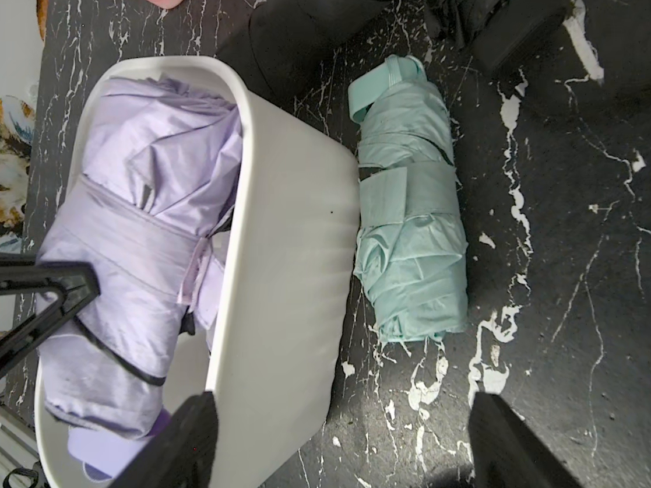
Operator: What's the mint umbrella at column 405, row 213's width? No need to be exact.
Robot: 0.06 m
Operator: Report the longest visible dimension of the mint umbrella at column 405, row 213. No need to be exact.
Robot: 0.16 m
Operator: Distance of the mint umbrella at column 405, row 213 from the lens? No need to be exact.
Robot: 0.22 m
